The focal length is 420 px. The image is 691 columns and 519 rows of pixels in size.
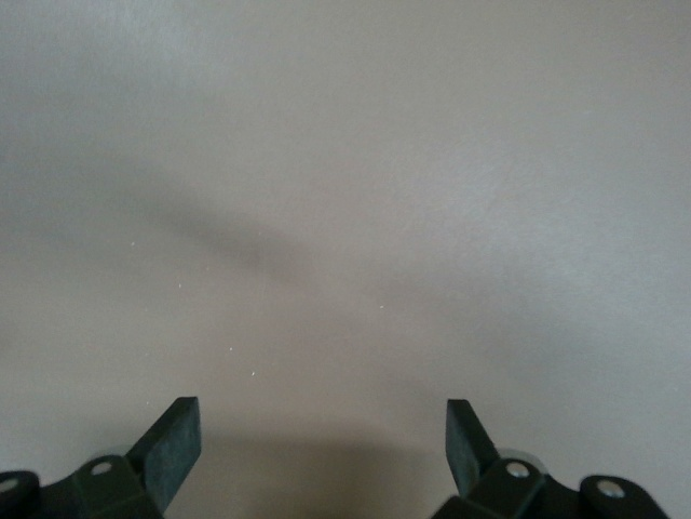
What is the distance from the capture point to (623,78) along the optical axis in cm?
27.9

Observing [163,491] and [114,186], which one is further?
[114,186]

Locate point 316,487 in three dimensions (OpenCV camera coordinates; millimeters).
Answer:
(-27, 186, 348)

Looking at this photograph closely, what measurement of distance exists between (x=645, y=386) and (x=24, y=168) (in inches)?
19.28

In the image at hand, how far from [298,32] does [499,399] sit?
12.05 inches

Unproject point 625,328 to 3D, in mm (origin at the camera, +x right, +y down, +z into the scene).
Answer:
(218, 50, 326)

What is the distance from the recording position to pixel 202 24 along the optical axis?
25.8 centimetres

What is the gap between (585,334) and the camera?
1.068 ft

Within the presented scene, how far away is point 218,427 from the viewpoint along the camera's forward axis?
1.075 ft

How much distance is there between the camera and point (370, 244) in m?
0.30

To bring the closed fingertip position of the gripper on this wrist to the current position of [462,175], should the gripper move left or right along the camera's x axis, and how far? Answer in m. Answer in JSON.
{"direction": "right", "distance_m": 0.089}

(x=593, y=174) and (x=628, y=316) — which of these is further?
(x=628, y=316)

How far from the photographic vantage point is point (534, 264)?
309 mm

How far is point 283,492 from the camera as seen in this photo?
1.138ft

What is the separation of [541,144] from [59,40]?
0.32 m

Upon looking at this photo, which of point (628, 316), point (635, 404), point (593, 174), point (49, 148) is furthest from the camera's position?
point (635, 404)

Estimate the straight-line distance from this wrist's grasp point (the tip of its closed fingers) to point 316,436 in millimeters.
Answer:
187

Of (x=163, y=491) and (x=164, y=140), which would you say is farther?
(x=164, y=140)

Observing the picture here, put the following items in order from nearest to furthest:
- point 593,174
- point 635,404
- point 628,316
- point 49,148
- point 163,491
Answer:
point 163,491, point 49,148, point 593,174, point 628,316, point 635,404

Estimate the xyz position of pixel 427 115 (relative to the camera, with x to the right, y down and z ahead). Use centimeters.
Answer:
(5.2, -9.9, 27.9)

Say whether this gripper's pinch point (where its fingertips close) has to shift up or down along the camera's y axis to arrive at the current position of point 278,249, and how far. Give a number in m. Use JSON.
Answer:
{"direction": "up", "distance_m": 0.073}

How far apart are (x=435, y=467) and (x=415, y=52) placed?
0.32m

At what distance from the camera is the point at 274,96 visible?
27.1cm

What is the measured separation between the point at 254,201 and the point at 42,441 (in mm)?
252

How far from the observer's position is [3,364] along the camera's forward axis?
30.5 cm

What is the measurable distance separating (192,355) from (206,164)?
0.458 ft

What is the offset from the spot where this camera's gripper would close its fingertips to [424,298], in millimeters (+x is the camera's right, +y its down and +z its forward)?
(67, -36, 146)
